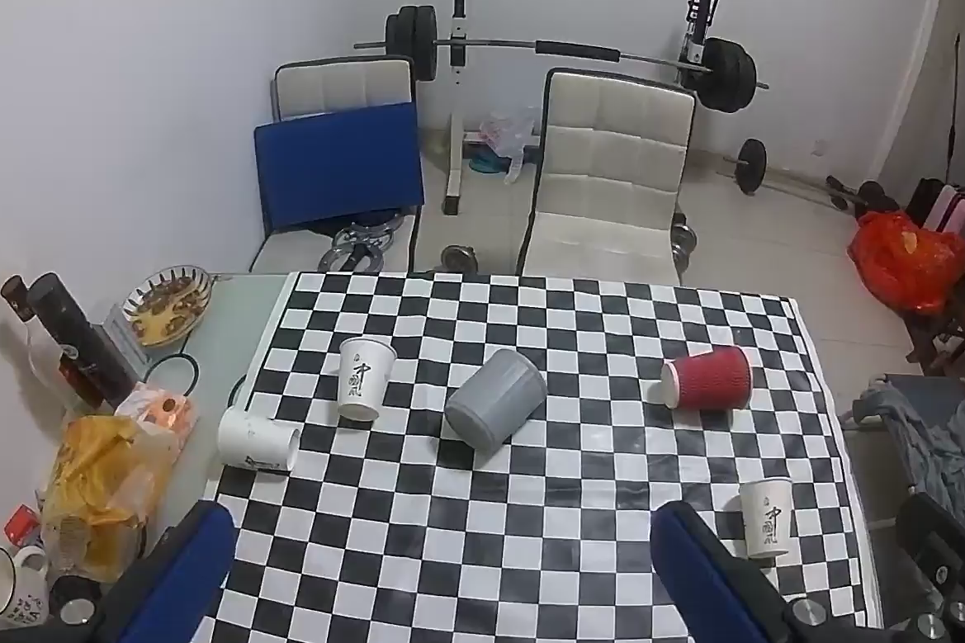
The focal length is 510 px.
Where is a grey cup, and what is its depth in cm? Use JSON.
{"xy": [494, 400], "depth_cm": 56.3}
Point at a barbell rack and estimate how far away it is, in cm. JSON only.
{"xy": [560, 49], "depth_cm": 166.2}
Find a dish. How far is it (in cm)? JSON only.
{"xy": [170, 305], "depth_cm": 76.0}
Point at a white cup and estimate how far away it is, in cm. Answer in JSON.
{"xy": [257, 440], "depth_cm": 55.7}
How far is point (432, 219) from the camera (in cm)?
203.1
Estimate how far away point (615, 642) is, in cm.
45.6
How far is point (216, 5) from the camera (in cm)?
84.2
